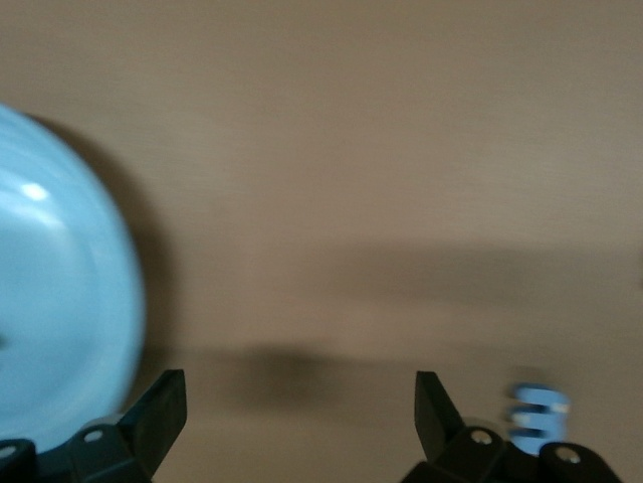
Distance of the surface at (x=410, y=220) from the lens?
206 millimetres.
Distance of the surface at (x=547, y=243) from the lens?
209 millimetres.
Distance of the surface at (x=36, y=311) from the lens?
202 millimetres.
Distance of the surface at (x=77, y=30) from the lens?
196 millimetres.
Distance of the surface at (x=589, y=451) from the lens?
96 millimetres.
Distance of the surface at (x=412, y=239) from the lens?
207 millimetres.
